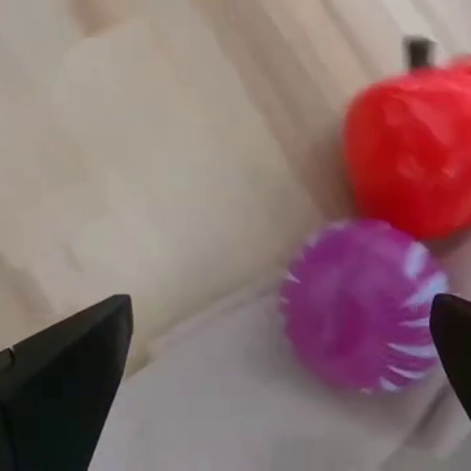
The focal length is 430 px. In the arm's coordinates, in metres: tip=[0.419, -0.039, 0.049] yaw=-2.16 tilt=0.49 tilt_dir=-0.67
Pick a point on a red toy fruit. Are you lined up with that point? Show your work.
Red toy fruit: pixel (435, 127)
Spot straight below the gripper: (275, 307)
Gap right in the image ≈ 0.047 m
Gap up in the image ≈ 0.056 m
Image right, in the arm's axes = (cos(yaw), sin(yaw)) = (cos(-2.16), sin(-2.16)) = (-0.556, -0.831)
Image up, in the arm's axes = (-sin(yaw), cos(yaw)) = (0.831, -0.556)
Move = gap right · image right + gap up · image up = 0.047 · (-0.556, -0.831) + 0.056 · (0.831, -0.556) = (0.020, -0.070) m
Goal = tip + move = (0.419, -0.039) + (0.020, -0.070) = (0.439, -0.109) m
Length of the move = √(0.020² + (-0.070)²) = 0.073 m
Lined up (within 0.02 m)? 0.073 ≥ 0.02, so no
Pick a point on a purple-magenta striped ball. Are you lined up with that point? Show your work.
Purple-magenta striped ball: pixel (364, 304)
Spot straight below the gripper: (275, 307)
Gap right in the image ≈ 0.024 m
Gap up in the image ≈ 0.003 m
Image right, in the arm's axes = (cos(yaw), sin(yaw)) = (cos(-2.16), sin(-2.16)) = (-0.556, -0.831)
Image up, in the arm's axes = (-sin(yaw), cos(yaw)) = (0.831, -0.556)
Move = gap right · image right + gap up · image up = 0.024 · (-0.556, -0.831) + 0.003 · (0.831, -0.556) = (-0.011, -0.022) m
Goal = tip + move = (0.419, -0.039) + (-0.011, -0.022) = (0.408, -0.061) m
Length of the move = √((-0.011)² + (-0.022)²) = 0.025 m
Lined up (within 0.02 m)? 0.025 ≥ 0.02, so no
